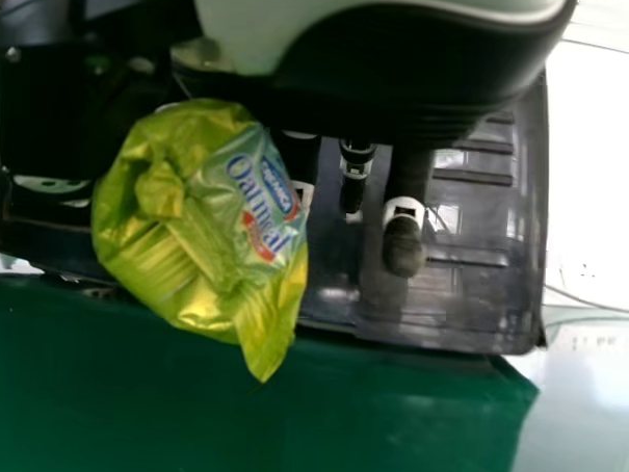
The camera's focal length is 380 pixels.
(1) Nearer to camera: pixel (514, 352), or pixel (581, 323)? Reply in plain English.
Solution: Pixel (514, 352) is closest.
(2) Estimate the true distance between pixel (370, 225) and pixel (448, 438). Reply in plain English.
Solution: Best guess: 13.2cm.
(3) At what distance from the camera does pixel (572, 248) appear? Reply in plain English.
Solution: It's 63.4cm away.
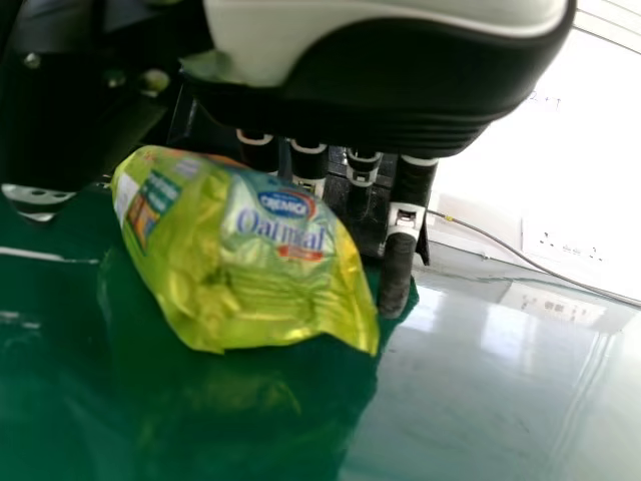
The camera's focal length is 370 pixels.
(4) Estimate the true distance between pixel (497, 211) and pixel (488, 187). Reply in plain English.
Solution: Best guess: 5.4cm.
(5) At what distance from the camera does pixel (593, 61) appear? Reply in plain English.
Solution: It's 67.4cm away.
